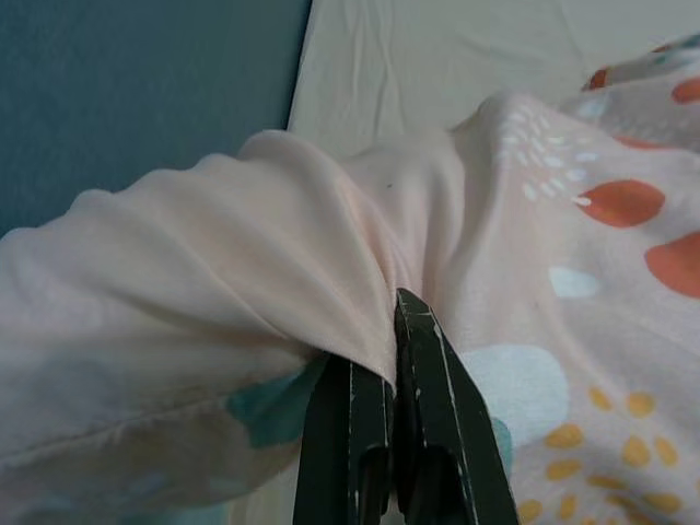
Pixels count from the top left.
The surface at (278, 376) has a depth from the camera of 3.6 inches.
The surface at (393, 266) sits 4.0 inches from the camera.
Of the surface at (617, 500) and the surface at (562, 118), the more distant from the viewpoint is the surface at (562, 118).
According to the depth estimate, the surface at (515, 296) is 4.5 inches from the camera.
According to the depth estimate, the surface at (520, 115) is 6.3 inches from the camera.
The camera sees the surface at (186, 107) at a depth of 15.7 inches.
